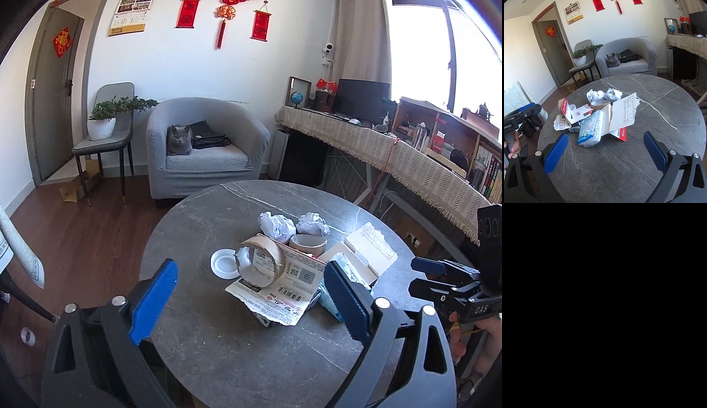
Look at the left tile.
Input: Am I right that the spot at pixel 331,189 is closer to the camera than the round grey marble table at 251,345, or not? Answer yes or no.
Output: No.
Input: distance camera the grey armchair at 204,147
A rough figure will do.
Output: Roughly 116 centimetres from the viewpoint.
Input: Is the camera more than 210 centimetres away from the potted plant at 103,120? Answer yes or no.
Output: No.
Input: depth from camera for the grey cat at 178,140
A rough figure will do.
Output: 90 centimetres or so.
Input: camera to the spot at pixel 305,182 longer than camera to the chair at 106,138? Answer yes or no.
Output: Yes.
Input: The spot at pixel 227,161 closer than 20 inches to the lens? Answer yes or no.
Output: No.
